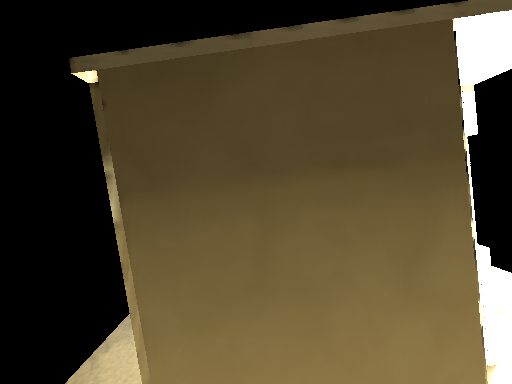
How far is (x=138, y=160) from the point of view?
971 mm

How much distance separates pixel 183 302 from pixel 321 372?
66.0 cm

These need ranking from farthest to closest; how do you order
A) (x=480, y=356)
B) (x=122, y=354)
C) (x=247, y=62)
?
1. (x=122, y=354)
2. (x=480, y=356)
3. (x=247, y=62)

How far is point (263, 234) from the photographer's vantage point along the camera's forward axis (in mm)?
991

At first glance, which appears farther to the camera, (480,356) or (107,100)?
(480,356)

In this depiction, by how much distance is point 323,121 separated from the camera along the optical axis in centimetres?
96.6

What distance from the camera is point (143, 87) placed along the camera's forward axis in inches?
37.61

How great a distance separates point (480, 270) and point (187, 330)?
247.8 cm

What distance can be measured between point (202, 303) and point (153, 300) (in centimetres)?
20.5

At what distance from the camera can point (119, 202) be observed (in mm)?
1081

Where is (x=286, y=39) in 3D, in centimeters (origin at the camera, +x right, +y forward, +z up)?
(12.0, 94.8, 60.2)

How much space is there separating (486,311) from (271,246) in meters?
2.391

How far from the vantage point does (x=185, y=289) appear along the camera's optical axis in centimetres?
100.2

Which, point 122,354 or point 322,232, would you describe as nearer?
point 322,232

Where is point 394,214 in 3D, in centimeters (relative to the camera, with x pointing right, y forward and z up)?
(57.0, 98.9, -9.3)

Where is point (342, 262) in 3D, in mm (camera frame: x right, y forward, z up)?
(360, 999, -293)

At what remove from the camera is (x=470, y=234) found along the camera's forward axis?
0.995m

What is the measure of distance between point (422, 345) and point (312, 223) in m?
0.707

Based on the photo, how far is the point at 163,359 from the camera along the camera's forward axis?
1019 millimetres

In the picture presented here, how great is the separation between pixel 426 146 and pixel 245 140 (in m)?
0.734

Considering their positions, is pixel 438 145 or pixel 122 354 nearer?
pixel 438 145

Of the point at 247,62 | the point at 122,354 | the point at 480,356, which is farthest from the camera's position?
the point at 122,354

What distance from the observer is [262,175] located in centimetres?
97.7
